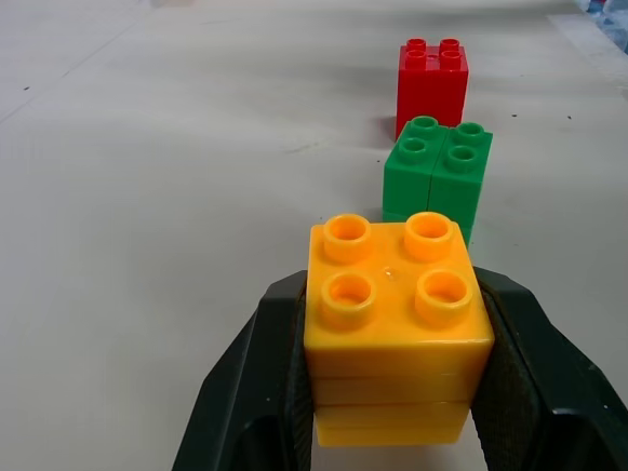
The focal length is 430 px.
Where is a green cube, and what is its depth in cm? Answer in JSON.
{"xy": [438, 178], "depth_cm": 13.8}
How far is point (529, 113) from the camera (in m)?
0.230
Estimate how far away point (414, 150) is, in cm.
14.9
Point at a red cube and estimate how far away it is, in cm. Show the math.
Pixel: (432, 81)
Edges: (398, 87), (466, 91)
Span in pixels = √((466 - 398)² + (91 - 87)²) = 68 px
Actual span ≈ 3.1 cm
Depth = focal length × actual span / span in pixels = 430 × 3.1 / 68 = 19.6 cm
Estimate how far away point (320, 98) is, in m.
0.250
